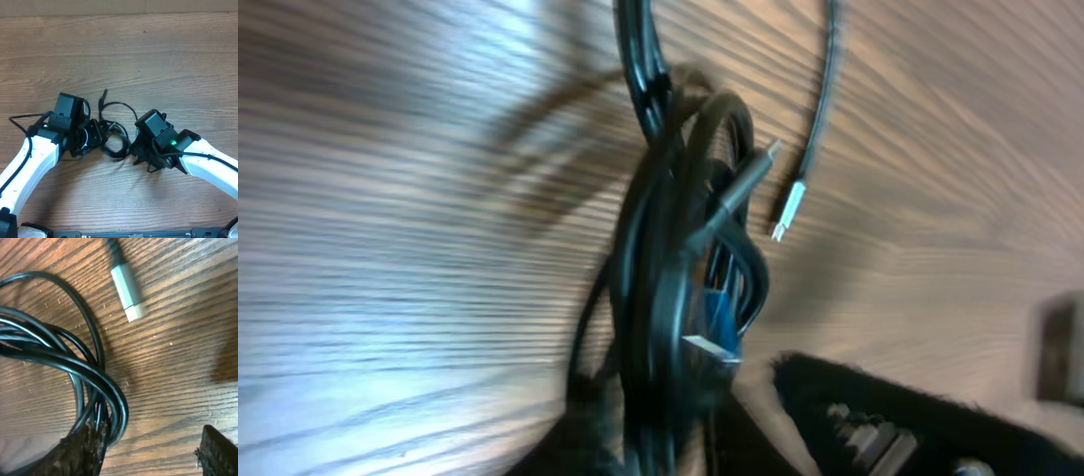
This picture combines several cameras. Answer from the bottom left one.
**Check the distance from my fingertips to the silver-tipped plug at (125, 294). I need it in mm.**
73 mm

